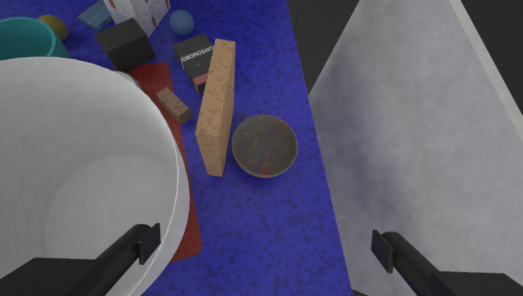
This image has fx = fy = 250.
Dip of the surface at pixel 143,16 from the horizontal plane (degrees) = 90
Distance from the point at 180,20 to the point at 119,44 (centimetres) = 11.7
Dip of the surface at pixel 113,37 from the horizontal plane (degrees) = 0
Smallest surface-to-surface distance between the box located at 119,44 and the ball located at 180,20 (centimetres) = 5.5
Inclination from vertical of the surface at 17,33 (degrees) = 4
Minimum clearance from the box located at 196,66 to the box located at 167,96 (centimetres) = 3.9
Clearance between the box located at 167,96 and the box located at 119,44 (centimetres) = 8.4
